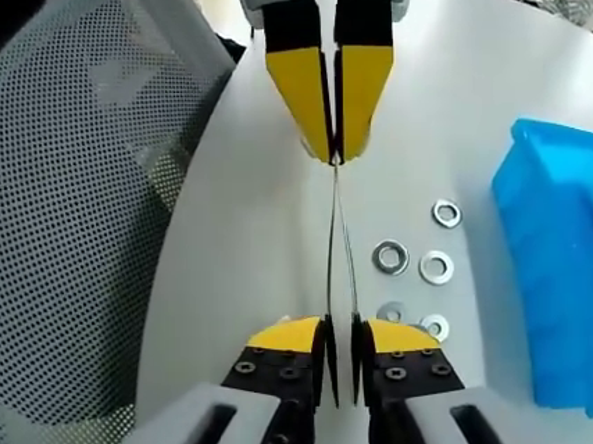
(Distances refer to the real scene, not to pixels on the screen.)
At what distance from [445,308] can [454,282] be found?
0.054 ft

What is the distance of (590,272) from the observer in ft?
0.40

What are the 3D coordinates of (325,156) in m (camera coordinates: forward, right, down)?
(0.112, 0.011, -0.026)

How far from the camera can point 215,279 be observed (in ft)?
0.51

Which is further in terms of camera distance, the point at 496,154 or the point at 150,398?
the point at 496,154

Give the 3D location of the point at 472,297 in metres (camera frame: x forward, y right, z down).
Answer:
(0.133, 0.092, 0.044)

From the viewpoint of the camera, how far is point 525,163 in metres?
0.12

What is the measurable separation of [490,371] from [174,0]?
14.03 inches

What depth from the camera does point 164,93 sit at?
0.21m

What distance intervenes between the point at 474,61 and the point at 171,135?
1.057ft

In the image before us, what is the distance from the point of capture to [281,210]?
0.17 metres

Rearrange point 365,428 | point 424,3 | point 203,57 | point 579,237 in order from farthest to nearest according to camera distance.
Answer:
point 424,3
point 203,57
point 579,237
point 365,428

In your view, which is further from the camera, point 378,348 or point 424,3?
point 424,3

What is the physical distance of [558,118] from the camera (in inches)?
7.78

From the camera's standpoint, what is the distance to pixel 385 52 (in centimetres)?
9.3

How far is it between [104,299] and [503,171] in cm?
26.6

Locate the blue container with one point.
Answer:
(586, 257)

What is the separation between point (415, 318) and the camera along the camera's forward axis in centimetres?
13.3

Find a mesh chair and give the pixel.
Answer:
[53,168]
